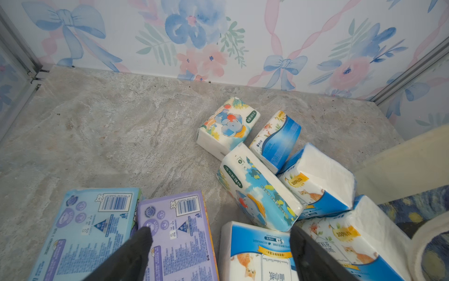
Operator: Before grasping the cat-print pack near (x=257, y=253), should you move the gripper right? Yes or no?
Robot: yes
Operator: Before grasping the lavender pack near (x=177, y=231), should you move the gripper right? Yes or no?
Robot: no
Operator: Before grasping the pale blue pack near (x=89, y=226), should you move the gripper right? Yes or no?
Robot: no
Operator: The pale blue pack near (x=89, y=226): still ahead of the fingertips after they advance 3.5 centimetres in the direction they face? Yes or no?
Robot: yes
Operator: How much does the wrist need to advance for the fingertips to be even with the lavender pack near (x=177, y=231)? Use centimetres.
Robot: 8.4 centimetres
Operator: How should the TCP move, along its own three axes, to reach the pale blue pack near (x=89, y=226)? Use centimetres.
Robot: 16.9 centimetres left / 9.2 centimetres down / 7.2 centimetres forward
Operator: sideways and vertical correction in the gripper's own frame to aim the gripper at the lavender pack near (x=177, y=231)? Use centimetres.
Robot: 6.2 centimetres left / 11.6 centimetres down
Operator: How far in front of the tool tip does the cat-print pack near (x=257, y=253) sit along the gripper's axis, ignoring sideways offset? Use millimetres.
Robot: 68 millimetres
